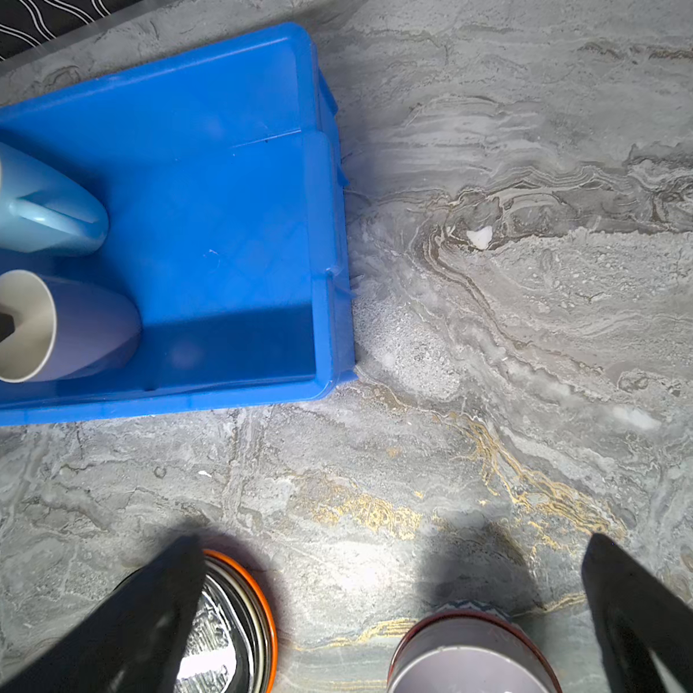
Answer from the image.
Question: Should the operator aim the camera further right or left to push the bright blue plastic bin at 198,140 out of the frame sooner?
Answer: right

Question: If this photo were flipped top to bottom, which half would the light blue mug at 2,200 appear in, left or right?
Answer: left

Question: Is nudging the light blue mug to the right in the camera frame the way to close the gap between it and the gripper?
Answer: yes

